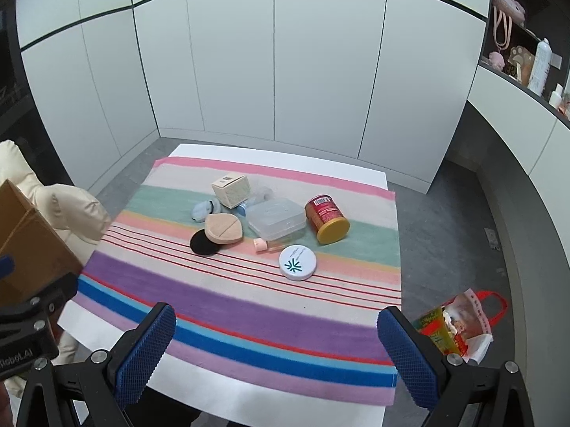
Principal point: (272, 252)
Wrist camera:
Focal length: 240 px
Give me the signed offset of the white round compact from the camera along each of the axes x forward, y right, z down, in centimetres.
35.8, 3.2, 3.6

